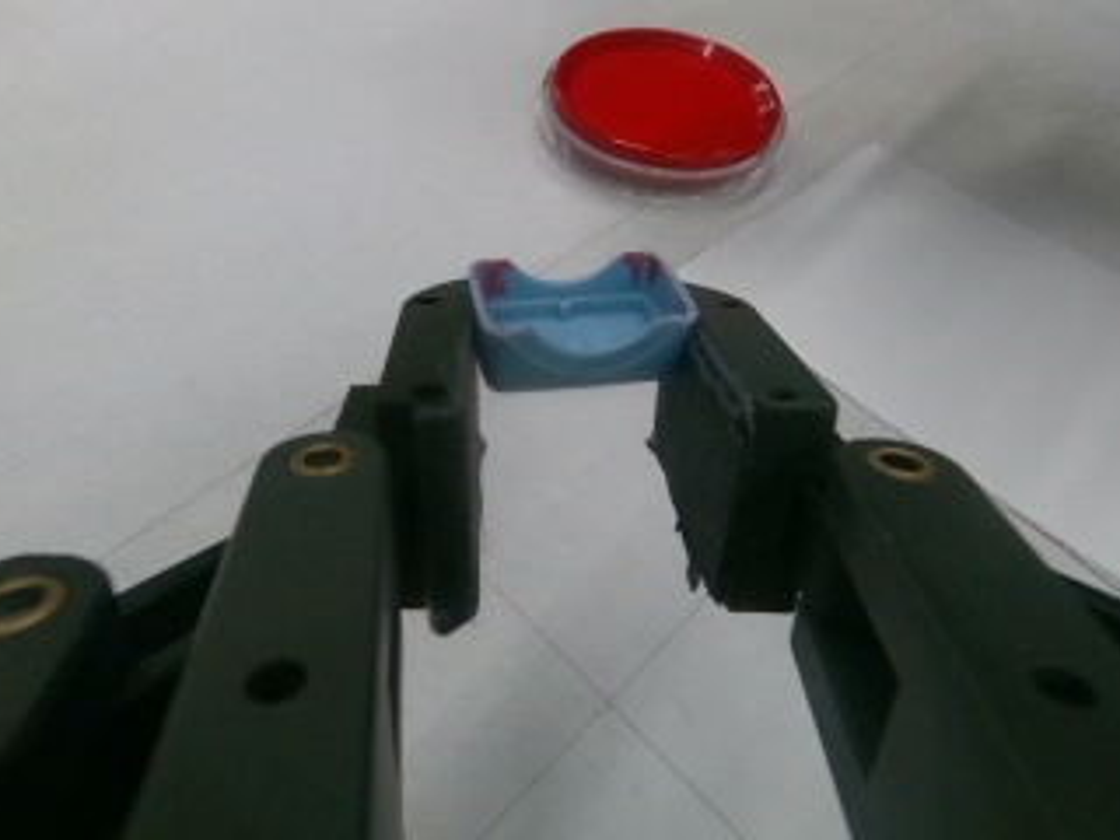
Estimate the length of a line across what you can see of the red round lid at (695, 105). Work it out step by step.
True span ≈ 7.5 cm
Endpoints: (550, 76), (780, 122)
Span in the image = √((780 − 550)² + (122 − 76)²) = 235 px
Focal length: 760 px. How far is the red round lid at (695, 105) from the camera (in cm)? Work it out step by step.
Distance = focal length × true span ÷ span in the image = 760 × 7.5 ÷ 235 = 24.3 cm
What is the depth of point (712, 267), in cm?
22.1
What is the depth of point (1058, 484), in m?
0.185
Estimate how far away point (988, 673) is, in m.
0.050
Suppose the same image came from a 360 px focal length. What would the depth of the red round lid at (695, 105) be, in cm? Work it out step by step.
Distance = focal length × true span ÷ span in the image = 360 × 7.5 ÷ 235 = 11.5 cm
